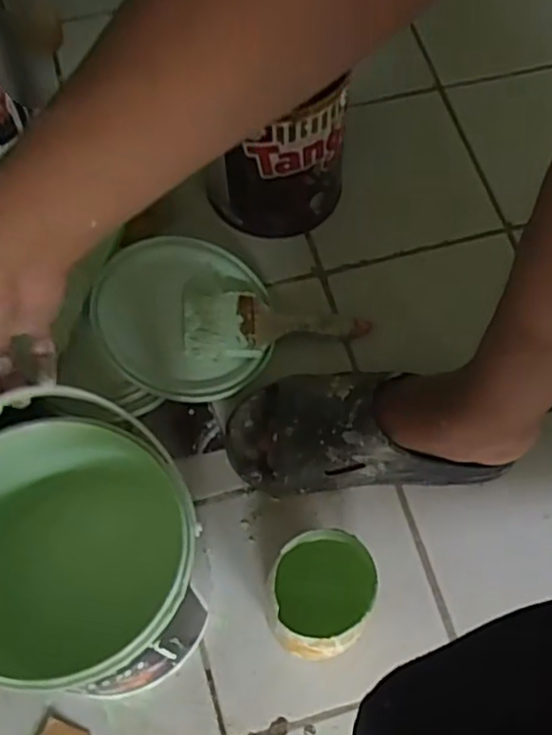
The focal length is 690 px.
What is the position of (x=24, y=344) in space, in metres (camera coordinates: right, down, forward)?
(-0.167, -0.010, 0.483)

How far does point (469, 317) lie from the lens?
0.73m

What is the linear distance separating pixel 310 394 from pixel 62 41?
0.56m

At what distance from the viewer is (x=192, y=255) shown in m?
0.73

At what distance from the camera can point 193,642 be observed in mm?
572

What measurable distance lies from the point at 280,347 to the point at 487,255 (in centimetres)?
24.7

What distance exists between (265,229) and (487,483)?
361mm

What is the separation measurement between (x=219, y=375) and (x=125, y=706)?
1.034ft

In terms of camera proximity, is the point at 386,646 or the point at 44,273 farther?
the point at 386,646

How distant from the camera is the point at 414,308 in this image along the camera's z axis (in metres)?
0.74

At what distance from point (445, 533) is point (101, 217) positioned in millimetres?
427

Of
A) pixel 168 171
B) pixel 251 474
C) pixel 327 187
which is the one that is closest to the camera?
pixel 168 171

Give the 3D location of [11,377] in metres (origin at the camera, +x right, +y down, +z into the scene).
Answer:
(-0.179, 0.012, 0.489)

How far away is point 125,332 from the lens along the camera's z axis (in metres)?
0.68

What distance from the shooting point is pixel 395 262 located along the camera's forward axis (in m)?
0.76

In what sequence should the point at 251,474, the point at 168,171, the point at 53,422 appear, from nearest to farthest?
the point at 168,171, the point at 53,422, the point at 251,474

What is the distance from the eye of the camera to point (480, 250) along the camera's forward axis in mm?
757

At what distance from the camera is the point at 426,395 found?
1.911ft

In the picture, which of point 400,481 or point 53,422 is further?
point 400,481

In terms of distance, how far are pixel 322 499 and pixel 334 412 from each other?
0.09m

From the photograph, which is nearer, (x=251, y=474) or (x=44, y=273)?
(x=44, y=273)

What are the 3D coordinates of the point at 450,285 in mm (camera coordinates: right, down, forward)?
(187, -79, 746)

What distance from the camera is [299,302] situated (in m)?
0.75
